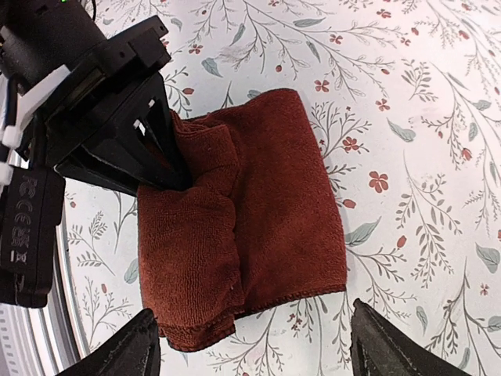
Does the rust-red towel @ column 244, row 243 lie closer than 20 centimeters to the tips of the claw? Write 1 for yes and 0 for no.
1

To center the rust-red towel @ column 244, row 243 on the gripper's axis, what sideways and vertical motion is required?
left 0.6 centimeters; down 2.2 centimeters

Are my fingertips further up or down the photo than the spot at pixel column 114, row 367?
up

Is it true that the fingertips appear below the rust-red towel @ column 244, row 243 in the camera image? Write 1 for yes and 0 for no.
1

